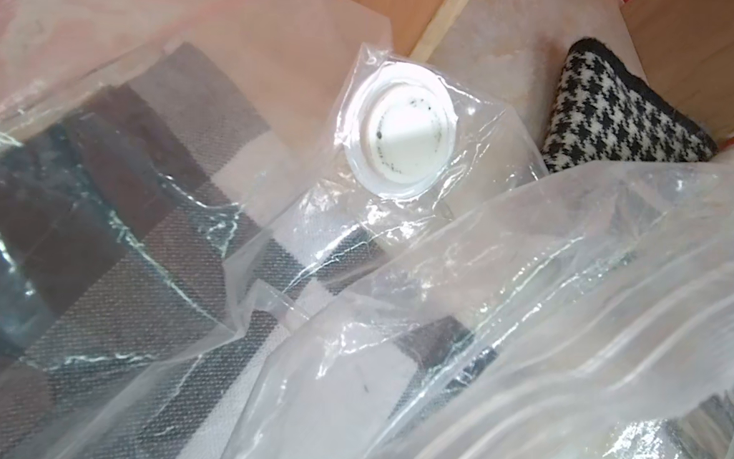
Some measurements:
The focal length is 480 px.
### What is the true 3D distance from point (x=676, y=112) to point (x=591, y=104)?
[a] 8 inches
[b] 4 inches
[b]

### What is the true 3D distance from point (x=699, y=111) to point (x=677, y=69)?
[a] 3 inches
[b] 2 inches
[b]

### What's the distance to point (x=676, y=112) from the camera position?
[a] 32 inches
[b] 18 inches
[b]

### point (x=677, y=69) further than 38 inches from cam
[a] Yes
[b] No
[b]

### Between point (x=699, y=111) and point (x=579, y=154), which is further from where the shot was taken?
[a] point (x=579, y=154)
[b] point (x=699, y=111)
[b]

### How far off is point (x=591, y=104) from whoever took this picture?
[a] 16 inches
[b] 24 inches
[a]

